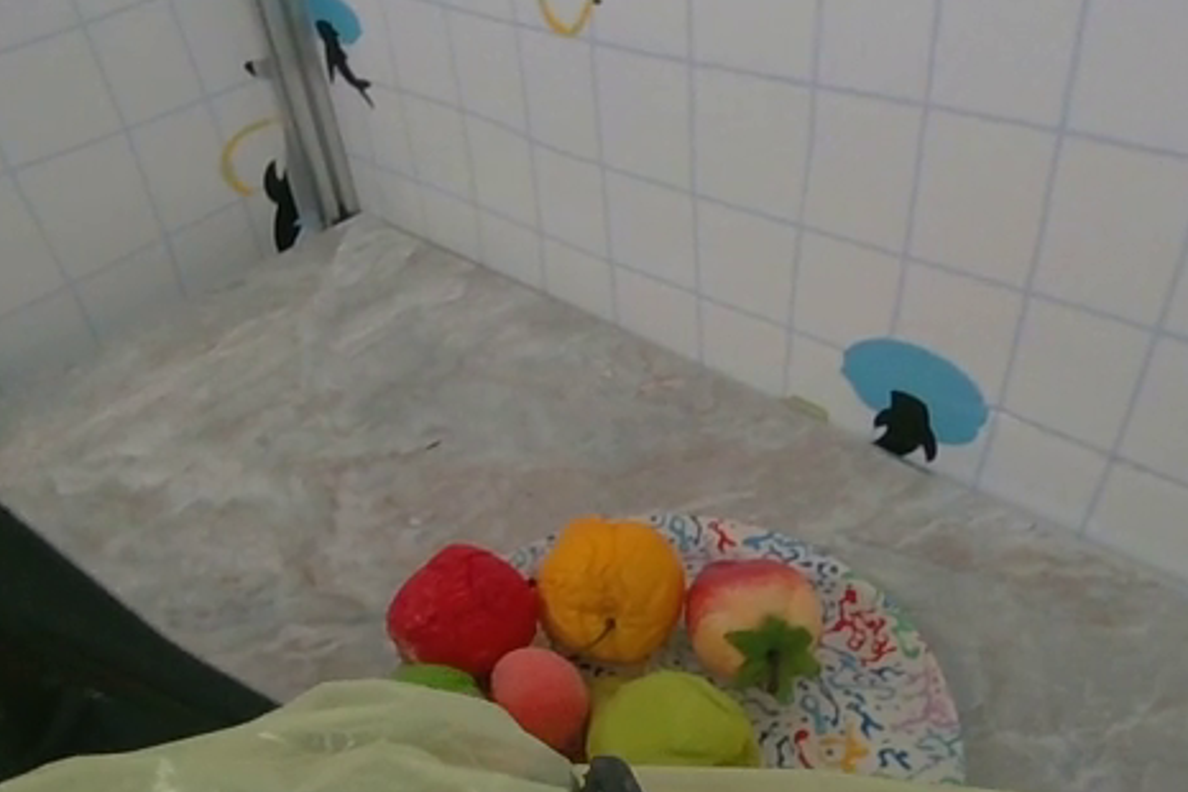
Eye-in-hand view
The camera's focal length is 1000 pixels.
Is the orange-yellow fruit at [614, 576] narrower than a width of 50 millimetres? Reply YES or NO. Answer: NO
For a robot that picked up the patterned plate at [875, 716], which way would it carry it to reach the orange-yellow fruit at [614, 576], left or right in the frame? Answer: left
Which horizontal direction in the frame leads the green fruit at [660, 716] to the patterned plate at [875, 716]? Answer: right
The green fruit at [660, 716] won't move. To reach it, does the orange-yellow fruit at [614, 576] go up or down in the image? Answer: down
